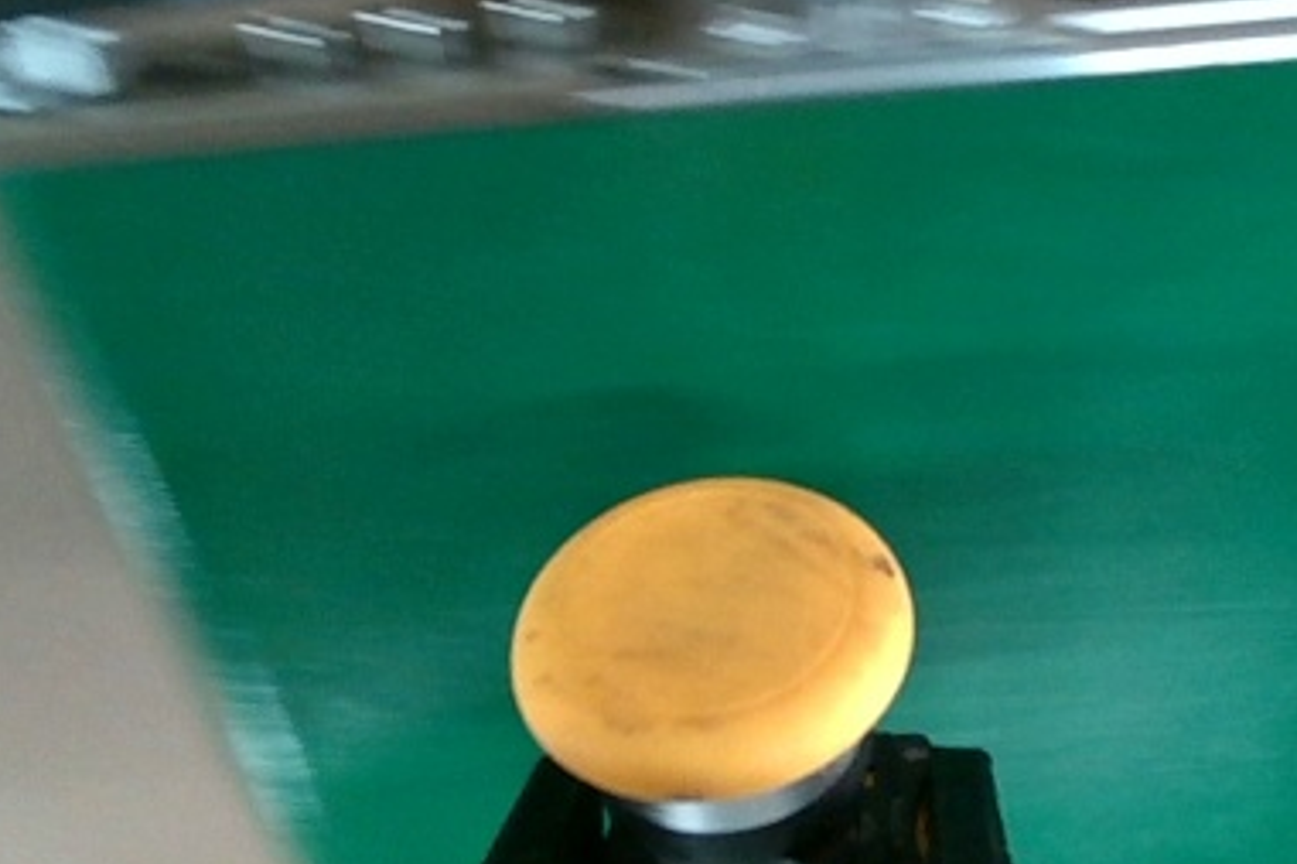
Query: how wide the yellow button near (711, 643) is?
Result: Approx. 3.9 centimetres
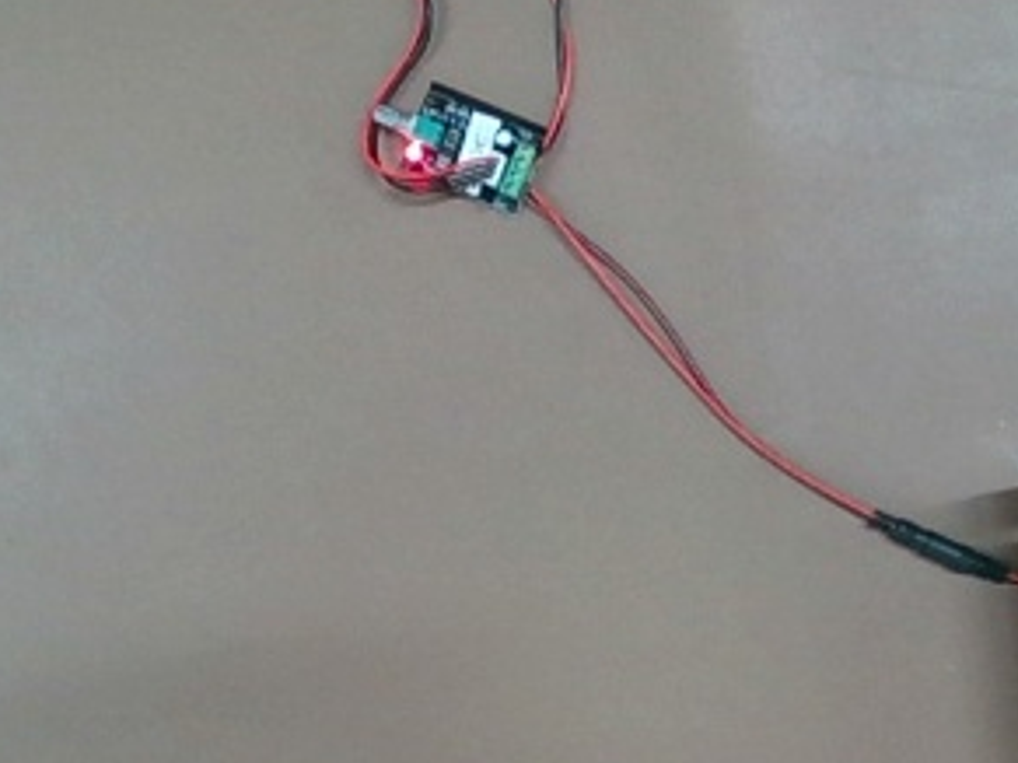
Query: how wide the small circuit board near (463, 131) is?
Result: Approx. 4.9 centimetres
